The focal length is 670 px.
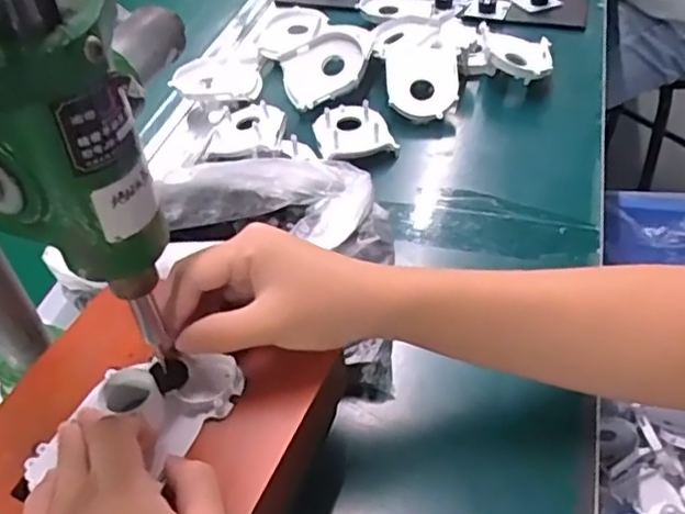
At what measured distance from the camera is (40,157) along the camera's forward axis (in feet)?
0.750

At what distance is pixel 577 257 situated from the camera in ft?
1.622

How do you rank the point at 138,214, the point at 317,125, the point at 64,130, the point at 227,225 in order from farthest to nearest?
1. the point at 317,125
2. the point at 227,225
3. the point at 138,214
4. the point at 64,130

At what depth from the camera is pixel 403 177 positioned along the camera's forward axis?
0.574 meters

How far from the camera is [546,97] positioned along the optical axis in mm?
635

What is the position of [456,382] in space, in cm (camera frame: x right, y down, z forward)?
(7.3, 8.1, 43.2)

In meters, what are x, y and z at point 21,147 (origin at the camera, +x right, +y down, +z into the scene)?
(-0.108, -0.037, 0.226)

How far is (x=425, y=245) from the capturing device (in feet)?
1.670

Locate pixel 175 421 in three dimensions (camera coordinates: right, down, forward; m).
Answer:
(-0.083, 0.081, 0.331)

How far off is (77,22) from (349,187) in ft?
0.994

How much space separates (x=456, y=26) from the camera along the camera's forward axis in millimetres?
663

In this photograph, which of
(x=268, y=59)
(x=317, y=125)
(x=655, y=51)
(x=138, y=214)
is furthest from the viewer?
(x=655, y=51)

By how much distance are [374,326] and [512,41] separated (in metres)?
0.428

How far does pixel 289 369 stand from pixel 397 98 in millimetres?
347

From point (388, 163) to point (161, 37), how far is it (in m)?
0.313

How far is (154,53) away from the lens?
0.295 m

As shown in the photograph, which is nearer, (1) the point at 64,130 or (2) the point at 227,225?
(1) the point at 64,130

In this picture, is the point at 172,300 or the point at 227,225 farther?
the point at 227,225

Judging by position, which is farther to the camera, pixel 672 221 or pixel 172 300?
pixel 672 221

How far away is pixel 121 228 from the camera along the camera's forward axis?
25.6cm

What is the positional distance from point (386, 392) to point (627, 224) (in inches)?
18.43

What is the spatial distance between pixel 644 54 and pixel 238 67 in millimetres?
745

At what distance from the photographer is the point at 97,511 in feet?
0.843
